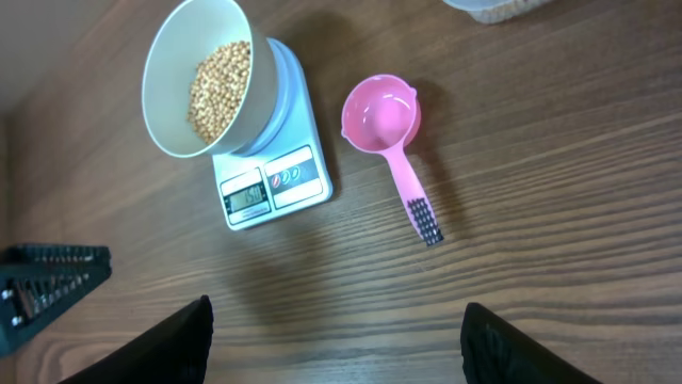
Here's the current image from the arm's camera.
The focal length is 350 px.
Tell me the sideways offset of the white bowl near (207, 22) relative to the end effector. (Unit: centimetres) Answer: left 14.7cm
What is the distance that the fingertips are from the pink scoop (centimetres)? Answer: 27.6cm
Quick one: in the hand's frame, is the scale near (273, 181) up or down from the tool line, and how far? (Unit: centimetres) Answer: down 8.2cm
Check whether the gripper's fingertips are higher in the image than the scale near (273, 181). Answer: no
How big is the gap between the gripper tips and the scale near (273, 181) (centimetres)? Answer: 31.1cm
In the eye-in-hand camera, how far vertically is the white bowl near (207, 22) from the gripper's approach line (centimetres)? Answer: up 8.3cm
